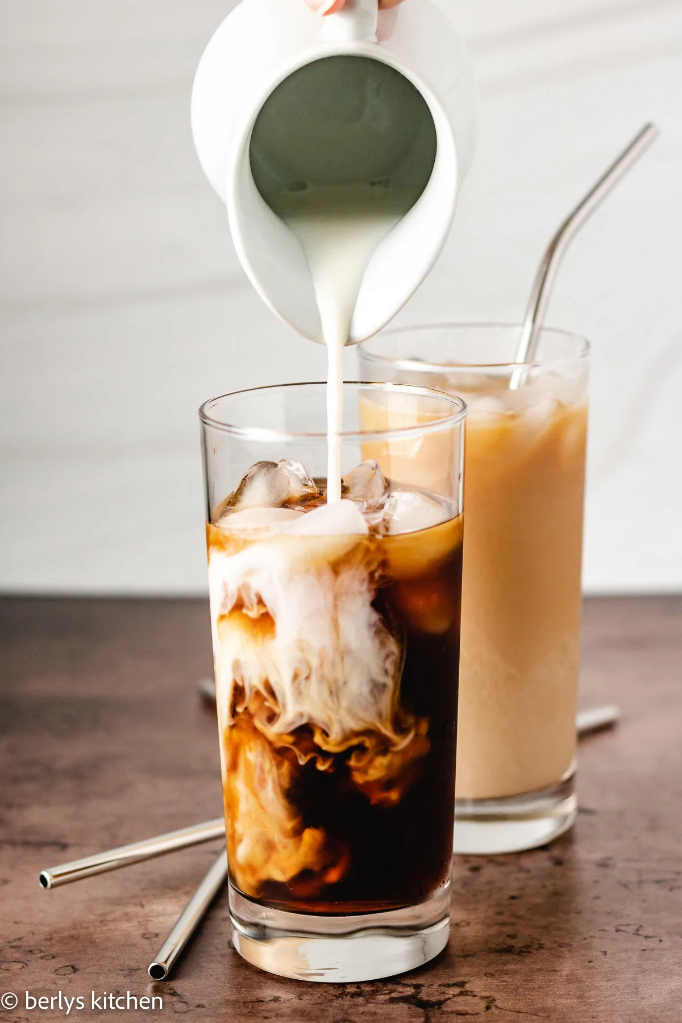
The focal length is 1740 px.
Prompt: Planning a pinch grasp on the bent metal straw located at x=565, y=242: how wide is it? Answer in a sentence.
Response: I'd estimate 5 mm.

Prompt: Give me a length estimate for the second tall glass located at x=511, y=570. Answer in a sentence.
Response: I make the second tall glass located at x=511, y=570 about 152 mm.

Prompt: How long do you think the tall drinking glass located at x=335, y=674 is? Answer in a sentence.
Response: I make the tall drinking glass located at x=335, y=674 about 152 mm.

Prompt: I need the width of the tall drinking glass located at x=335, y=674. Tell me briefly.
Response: Close to 62 mm.

